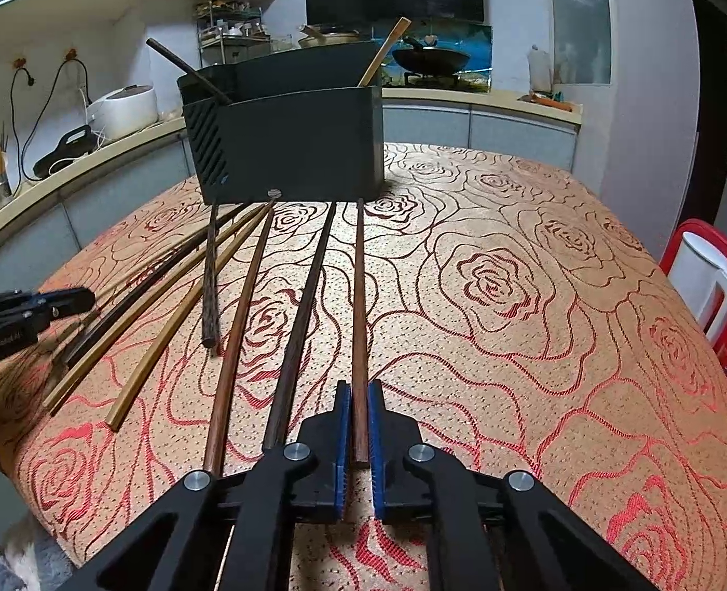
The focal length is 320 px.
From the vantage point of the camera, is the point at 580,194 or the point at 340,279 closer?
the point at 340,279

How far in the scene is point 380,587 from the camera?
0.07 meters

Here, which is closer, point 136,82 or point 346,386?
point 346,386

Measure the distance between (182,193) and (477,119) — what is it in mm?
939

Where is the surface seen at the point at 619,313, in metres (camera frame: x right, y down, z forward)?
(0.172, 0.009, 0.164)

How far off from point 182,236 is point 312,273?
170 millimetres

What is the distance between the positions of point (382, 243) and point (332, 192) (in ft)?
0.34

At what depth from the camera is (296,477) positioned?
0.227 ft

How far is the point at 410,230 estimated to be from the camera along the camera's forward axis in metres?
0.25

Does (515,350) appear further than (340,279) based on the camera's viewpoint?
No

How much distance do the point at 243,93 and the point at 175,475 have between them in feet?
1.17

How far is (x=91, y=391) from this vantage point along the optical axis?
128mm

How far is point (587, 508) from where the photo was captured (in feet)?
0.26

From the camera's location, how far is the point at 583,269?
0.21m

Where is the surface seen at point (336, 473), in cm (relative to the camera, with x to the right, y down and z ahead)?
(-0.7, 4.5, 7.2)

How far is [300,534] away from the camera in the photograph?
0.08 meters

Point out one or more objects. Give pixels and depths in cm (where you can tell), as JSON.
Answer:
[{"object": "white jug", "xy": [704, 279]}, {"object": "holder", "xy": [288, 144], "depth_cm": 27.9}, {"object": "reddish-brown chopstick", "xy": [358, 295], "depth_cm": 18.7}]

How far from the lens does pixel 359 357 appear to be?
0.15 metres
